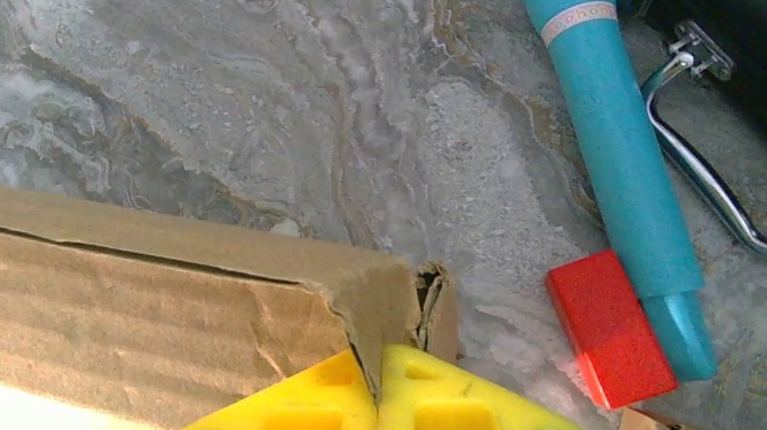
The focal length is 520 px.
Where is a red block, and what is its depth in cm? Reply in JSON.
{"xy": [624, 365], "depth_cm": 21.1}
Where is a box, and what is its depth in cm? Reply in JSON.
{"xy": [104, 326], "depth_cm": 12.2}
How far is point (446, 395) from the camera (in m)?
0.073
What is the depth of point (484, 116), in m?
0.288
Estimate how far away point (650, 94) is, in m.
0.257
